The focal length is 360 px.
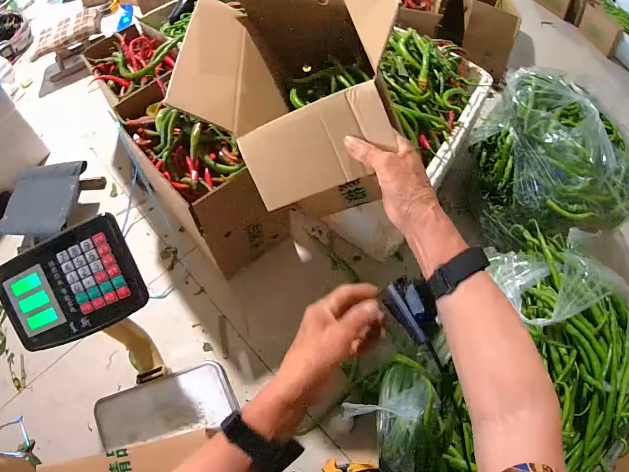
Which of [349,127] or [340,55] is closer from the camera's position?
[349,127]

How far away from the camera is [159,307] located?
78.4cm

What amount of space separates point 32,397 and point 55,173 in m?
0.617

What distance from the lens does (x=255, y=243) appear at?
746 millimetres

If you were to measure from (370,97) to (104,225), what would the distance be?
0.391m

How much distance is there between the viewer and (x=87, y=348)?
704 mm

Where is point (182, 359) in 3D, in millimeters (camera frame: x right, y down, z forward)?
(-286, 275, 720)

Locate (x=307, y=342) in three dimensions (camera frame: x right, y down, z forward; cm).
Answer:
(-0.5, 9.8, 32.3)

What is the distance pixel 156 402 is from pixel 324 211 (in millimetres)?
474

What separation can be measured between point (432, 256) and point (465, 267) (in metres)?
0.035

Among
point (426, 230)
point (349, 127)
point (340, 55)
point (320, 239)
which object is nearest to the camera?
point (426, 230)

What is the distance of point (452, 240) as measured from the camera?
32.6 centimetres

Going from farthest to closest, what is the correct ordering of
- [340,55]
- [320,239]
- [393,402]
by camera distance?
[320,239] > [340,55] > [393,402]

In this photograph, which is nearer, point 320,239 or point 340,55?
point 340,55

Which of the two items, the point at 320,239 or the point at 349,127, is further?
the point at 320,239

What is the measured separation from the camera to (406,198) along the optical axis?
352 mm

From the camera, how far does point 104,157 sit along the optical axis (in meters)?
0.983

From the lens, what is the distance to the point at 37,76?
4.102 feet

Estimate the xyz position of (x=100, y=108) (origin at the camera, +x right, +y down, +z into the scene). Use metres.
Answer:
(-0.787, -0.514, 1.135)

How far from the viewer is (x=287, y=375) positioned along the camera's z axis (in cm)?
30.1

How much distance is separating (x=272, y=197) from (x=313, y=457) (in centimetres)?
54.1

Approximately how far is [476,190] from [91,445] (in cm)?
109.9

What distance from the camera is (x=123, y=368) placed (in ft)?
2.289
